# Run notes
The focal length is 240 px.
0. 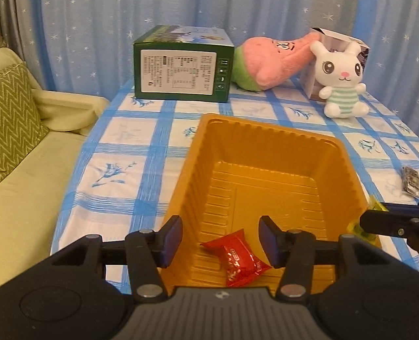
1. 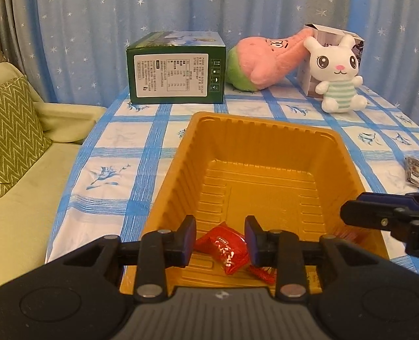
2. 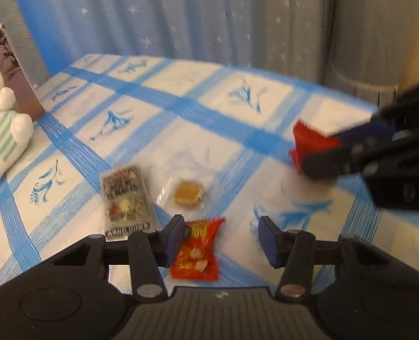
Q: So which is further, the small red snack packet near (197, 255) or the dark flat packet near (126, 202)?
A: dark flat packet
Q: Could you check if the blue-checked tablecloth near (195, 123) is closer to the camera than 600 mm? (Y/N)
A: Y
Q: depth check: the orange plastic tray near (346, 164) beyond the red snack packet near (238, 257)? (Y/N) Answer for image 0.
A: Y
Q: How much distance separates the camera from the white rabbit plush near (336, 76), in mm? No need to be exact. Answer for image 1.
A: 459
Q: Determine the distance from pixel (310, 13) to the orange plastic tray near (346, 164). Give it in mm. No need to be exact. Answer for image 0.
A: 578
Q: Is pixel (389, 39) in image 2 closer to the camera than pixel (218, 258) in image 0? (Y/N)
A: N
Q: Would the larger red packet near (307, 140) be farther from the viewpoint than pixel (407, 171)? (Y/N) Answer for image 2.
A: Y
